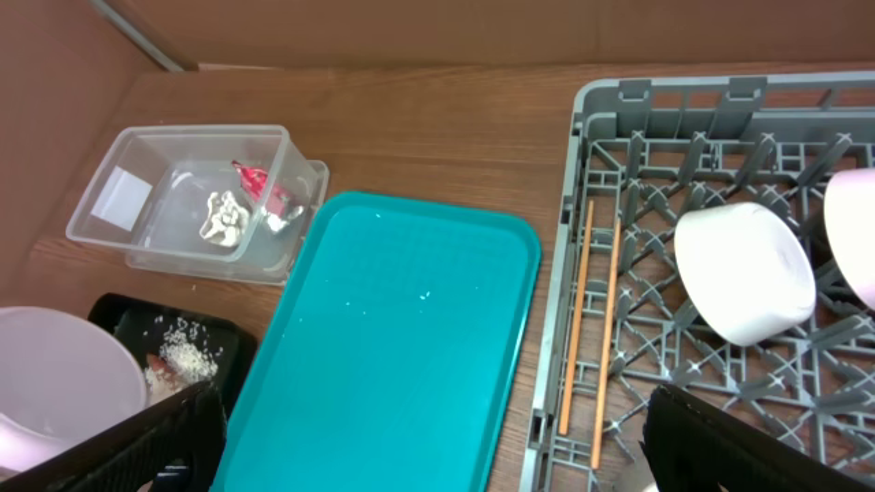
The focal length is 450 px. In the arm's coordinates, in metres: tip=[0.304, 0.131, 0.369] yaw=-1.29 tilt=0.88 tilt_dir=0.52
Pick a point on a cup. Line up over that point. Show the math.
Cup: at (743, 260)
Spot straight below the gripper: (537, 431)
Gap right in the image: about 0.161 m
Gap up in the image: about 0.116 m
Image right, in the arm's axes = (cos(yaw), sin(yaw)) = (cos(-1.29), sin(-1.29)) = (0.277, -0.961)
Image up, in the arm's axes = (-sin(yaw), cos(yaw)) = (0.961, 0.277)
Move = gap right * image right + gap up * image up = 0.161 * (0.277, -0.961) + 0.116 * (0.961, 0.277) = (0.156, -0.123) m
Goal = tip + move = (0.304, 0.131) + (0.156, -0.123) = (0.460, 0.008) m
Distance to move = sqrt(0.156^2 + (-0.123)^2) = 0.199 m
Lined up before moving (within 0.02 m)? 0.199 >= 0.02, so no
